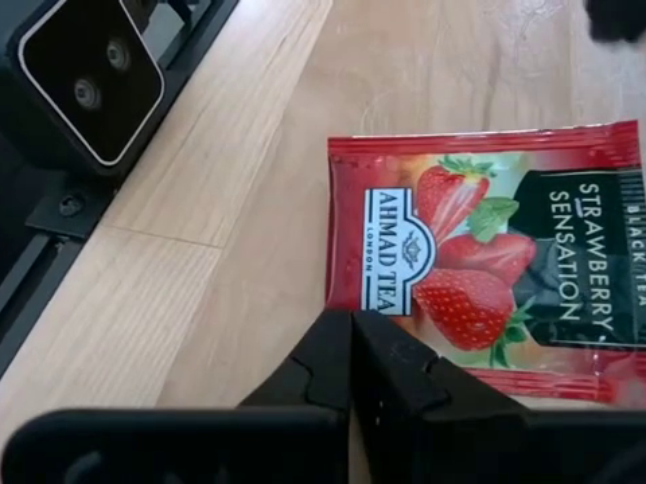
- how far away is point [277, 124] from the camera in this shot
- 16.8 cm
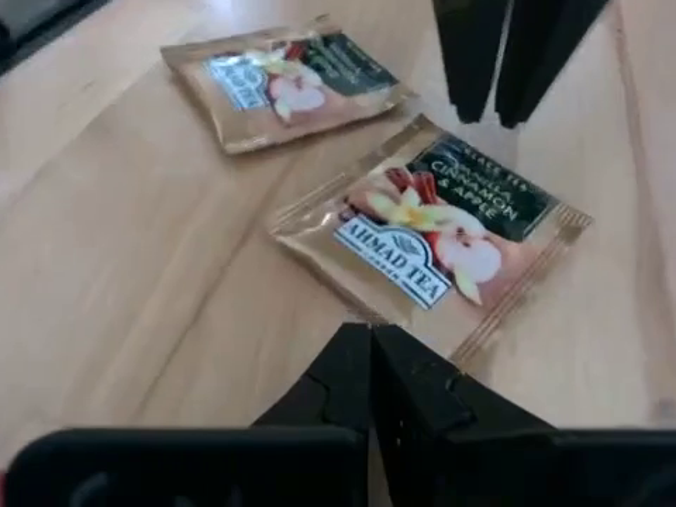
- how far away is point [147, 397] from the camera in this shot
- 9.8 cm
